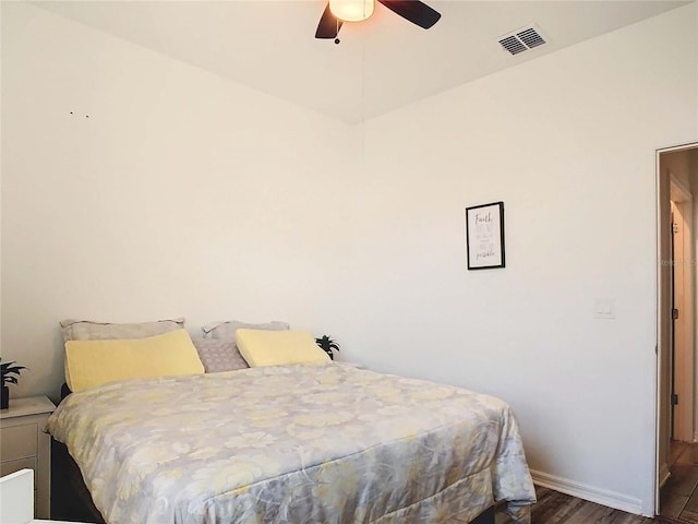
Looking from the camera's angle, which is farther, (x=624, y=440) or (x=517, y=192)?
(x=517, y=192)

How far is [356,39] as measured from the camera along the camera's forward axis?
2.96 m

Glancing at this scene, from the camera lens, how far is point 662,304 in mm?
2627

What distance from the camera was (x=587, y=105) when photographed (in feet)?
9.62

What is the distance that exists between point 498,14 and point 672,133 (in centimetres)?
115

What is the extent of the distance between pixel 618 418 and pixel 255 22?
3.09m

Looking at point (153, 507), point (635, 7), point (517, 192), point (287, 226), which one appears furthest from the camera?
point (287, 226)

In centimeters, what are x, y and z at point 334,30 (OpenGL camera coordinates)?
(-7, 118, -243)

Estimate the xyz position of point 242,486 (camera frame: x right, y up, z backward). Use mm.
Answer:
(-285, -601, -1280)

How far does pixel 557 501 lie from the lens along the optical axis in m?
2.74

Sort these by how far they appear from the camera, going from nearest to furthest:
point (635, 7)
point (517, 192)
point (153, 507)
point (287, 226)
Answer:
point (153, 507)
point (635, 7)
point (517, 192)
point (287, 226)

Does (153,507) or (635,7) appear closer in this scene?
(153,507)

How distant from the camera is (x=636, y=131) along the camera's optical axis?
2727mm

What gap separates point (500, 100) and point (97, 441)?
3119mm

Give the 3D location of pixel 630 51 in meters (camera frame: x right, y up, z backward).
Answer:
(1.63, 1.22, -2.77)

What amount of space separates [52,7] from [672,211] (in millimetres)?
3888

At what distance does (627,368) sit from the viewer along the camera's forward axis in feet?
8.86

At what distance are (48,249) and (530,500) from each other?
2782mm

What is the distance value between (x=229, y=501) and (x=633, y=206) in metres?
2.60

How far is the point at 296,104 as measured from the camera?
397cm

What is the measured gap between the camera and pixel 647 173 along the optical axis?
267 cm

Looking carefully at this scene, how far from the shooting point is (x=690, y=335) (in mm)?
3279

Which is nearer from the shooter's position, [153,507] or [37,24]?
[153,507]
